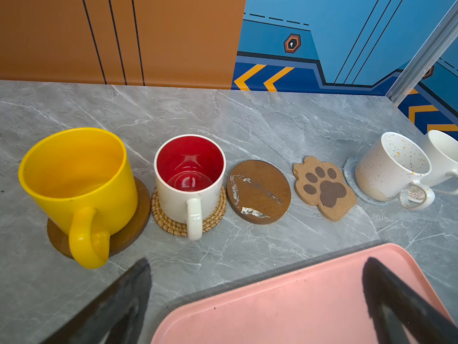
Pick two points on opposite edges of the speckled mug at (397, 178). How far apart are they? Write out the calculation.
Real span ≈ 11.3 cm
Opposite edges: (379, 200), (422, 150)
Apparent span = √((422 − 379)² + (200 − 150)²) = 66 px
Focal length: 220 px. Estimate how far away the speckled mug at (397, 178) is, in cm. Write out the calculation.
Distance = focal length × real span / apparent span = 220 × 11.3 / 66 = 37.7 cm
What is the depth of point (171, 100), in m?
0.451
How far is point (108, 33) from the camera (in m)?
0.399
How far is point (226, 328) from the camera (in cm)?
23.8
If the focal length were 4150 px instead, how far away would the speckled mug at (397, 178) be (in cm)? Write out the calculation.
Distance = focal length × real span / apparent span = 4150 × 11.3 / 66 = 710.5 cm
